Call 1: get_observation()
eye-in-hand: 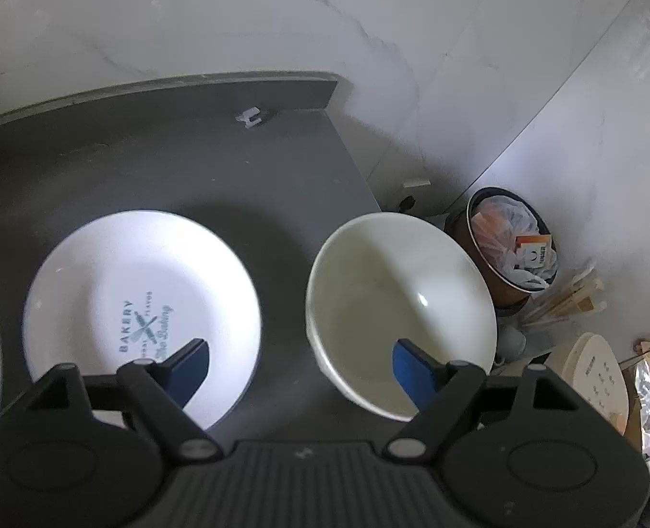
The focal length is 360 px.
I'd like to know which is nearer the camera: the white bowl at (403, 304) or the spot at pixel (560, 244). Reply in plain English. The white bowl at (403, 304) is the nearer one.
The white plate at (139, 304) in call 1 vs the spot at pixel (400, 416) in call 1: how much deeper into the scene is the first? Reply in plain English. Depth difference is 4.6cm.
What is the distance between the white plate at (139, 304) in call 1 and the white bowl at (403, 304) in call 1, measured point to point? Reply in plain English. My estimate is 22.5cm.
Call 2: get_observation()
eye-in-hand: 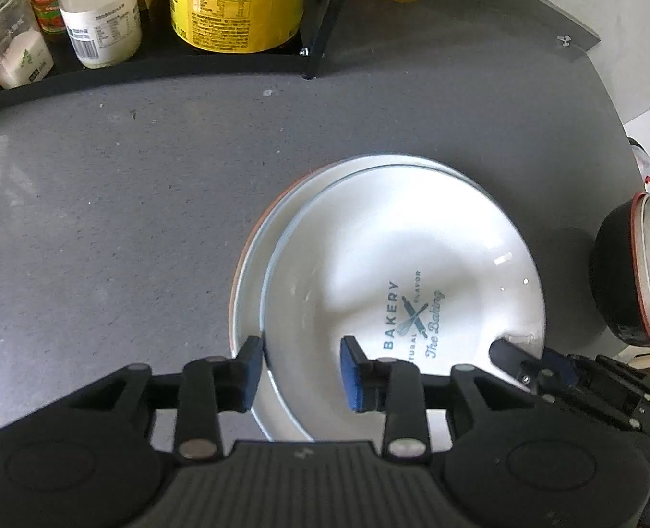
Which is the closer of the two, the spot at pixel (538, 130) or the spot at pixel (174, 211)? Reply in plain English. The spot at pixel (174, 211) sits closer.
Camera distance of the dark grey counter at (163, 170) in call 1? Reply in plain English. Somewhere near 31.1cm.
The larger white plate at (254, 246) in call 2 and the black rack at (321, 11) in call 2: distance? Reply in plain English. Just about 16.3cm.
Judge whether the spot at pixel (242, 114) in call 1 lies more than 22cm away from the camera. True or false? True
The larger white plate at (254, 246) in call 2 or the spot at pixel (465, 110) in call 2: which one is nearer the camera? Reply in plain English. Going with the larger white plate at (254, 246) in call 2.
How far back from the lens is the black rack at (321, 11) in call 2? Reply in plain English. Somewhere near 19.2cm.
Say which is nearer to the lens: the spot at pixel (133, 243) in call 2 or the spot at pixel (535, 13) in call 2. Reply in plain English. Closer: the spot at pixel (133, 243) in call 2
